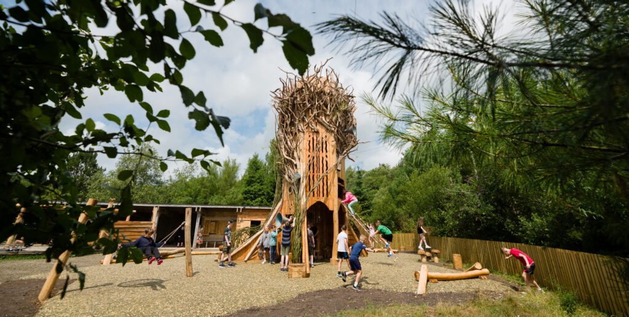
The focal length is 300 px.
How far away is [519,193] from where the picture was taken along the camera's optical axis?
10.1 m

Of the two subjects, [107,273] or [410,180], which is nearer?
[107,273]

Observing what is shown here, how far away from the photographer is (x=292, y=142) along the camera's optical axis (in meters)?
10.7

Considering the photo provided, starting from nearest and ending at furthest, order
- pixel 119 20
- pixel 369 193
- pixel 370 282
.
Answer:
pixel 119 20 → pixel 370 282 → pixel 369 193

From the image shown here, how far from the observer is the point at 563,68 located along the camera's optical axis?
1.68 m

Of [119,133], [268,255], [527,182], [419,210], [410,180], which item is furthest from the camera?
[410,180]

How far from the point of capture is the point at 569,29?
1842mm

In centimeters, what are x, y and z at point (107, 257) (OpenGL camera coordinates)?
(-765, -366, -1091)

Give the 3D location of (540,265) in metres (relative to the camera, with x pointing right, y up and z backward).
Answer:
(5.96, -2.82, -7.78)

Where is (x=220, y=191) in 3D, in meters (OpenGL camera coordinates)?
(-12.36, -4.39, -38.75)

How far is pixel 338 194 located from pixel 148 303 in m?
7.31

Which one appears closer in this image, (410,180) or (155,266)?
(155,266)

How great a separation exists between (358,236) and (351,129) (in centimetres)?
548

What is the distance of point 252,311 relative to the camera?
541cm

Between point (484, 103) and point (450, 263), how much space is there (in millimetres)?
12008

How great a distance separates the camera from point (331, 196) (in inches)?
406

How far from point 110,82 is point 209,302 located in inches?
216

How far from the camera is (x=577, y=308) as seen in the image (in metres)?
5.86

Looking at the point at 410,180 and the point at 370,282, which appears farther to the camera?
the point at 410,180

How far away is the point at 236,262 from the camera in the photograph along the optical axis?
1106cm

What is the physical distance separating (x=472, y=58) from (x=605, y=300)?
266 inches

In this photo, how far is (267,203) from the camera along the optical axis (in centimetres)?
2947

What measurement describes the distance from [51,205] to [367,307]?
205 inches
